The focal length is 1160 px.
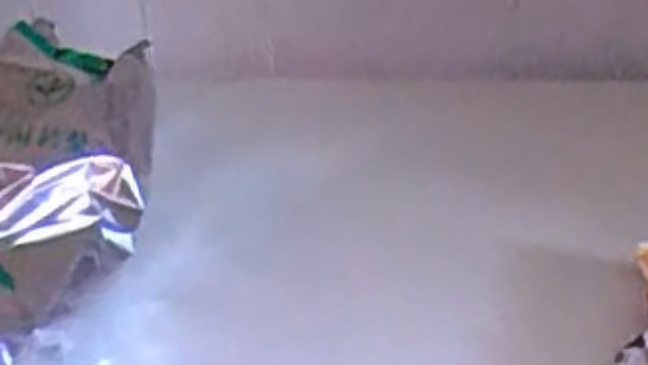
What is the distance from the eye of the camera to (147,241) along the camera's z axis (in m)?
0.511

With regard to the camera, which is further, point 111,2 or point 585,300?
point 111,2

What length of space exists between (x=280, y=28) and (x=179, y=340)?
0.822 ft

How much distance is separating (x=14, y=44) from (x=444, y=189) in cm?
20.7

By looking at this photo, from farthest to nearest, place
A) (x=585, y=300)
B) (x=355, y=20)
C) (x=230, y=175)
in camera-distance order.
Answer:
(x=355, y=20), (x=230, y=175), (x=585, y=300)

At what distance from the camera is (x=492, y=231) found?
0.512 meters

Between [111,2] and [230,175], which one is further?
[111,2]

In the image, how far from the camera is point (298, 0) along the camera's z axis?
2.142 ft

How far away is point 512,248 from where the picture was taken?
0.503 m

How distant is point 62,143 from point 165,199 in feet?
0.286

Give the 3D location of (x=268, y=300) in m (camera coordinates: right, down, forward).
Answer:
(-0.024, 0.050, 0.491)

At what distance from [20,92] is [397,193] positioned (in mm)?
178

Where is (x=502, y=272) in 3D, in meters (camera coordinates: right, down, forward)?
(0.074, 0.038, 0.491)

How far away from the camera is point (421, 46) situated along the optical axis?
2.108ft

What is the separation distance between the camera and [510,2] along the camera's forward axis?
0.619 meters

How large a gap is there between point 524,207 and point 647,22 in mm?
154

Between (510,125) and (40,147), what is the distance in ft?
0.759

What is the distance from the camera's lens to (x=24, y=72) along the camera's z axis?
1.612 ft

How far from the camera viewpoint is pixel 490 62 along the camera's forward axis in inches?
25.11

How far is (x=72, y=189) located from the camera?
0.463 m

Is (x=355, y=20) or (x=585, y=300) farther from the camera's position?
(x=355, y=20)

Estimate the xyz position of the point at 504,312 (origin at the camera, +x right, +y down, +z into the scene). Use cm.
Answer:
(7.2, 5.2, 47.1)

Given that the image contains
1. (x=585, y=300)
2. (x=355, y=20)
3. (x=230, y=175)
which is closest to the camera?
(x=585, y=300)
